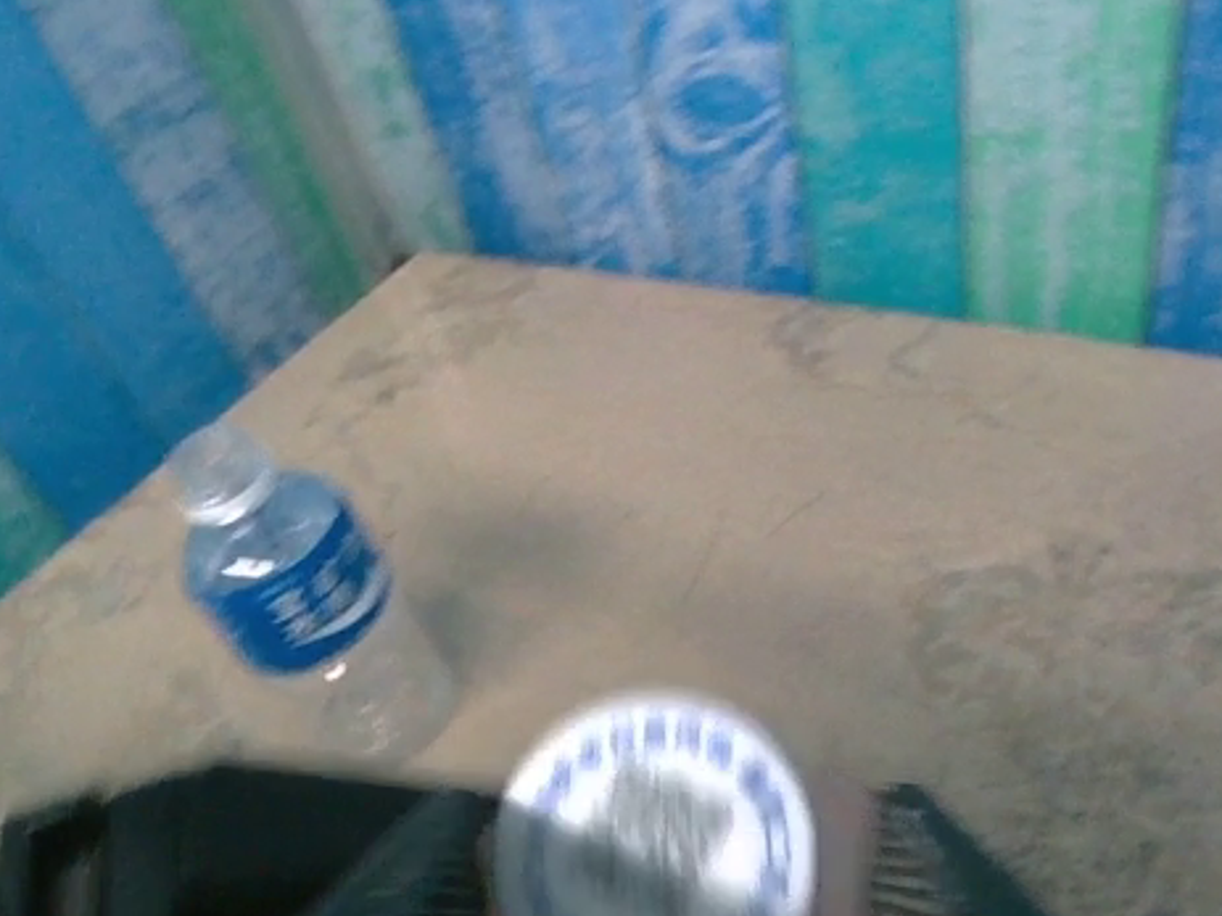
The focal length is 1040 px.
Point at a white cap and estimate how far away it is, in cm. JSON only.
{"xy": [655, 846], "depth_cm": 8.7}
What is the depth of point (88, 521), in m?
0.679
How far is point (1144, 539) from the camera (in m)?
0.427
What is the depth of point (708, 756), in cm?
9.2
